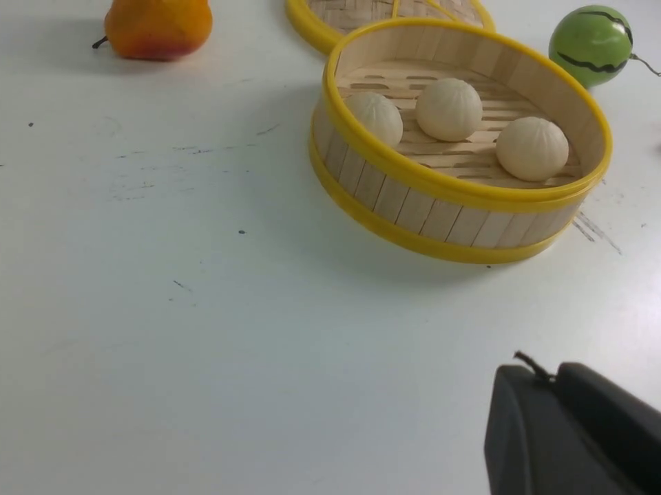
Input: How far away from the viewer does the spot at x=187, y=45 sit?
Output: 0.511 m
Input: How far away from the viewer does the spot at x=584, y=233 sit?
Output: 0.497 m
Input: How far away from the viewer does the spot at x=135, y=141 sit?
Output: 0.460 m
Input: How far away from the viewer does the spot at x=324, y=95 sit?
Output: 0.451 m
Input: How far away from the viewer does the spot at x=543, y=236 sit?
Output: 0.449 m
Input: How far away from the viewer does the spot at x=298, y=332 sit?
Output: 0.375 m
